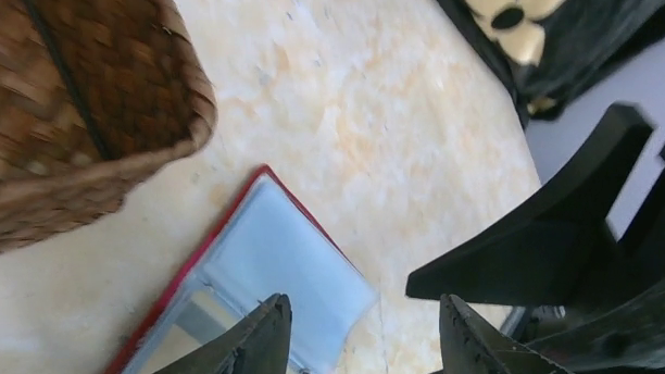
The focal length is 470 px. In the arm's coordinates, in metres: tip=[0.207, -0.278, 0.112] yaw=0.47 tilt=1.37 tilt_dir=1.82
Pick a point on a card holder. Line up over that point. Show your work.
Card holder: pixel (276, 257)
Spot straight below the gripper: (200, 348)
Offset right in the image ≈ 0.028 m
Offset up in the image ≈ 0.049 m
Image right, in the arm's axes = (cos(yaw), sin(yaw)) = (cos(0.47), sin(0.47)) = (0.892, 0.453)
Image up, in the arm's axes = (-sin(yaw), cos(yaw)) = (-0.453, 0.892)
Move = offset right × image right + offset up × image up = 0.028 × (0.892, 0.453) + 0.049 × (-0.453, 0.892) = (0.003, 0.056) m
Target = tip + move = (0.207, -0.278) + (0.003, 0.056) = (0.210, -0.222) m
Length of the move = √(0.003² + 0.056²) = 0.056 m
Lined up before the move (within 0.02 m)? 0.056 ≥ 0.02, so no
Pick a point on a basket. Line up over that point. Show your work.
Basket: pixel (4, 104)
Spot straight below the gripper: (200, 348)
Offset right in the image ≈ -0.096 m
Offset up in the image ≈ 0.074 m
Image right, in the arm's axes = (cos(yaw), sin(yaw)) = (cos(0.47), sin(0.47)) = (0.892, 0.453)
Image up, in the arm's axes = (-sin(yaw), cos(yaw)) = (-0.453, 0.892)
Move = offset right × image right + offset up × image up = -0.096 × (0.892, 0.453) + 0.074 × (-0.453, 0.892) = (-0.119, 0.023) m
Target = tip + move = (0.207, -0.278) + (-0.119, 0.023) = (0.088, -0.255) m
Length of the move = √((-0.119)² + 0.023²) = 0.121 m
Lined up before the move (within 0.02 m)? 0.121 ≥ 0.02, so no
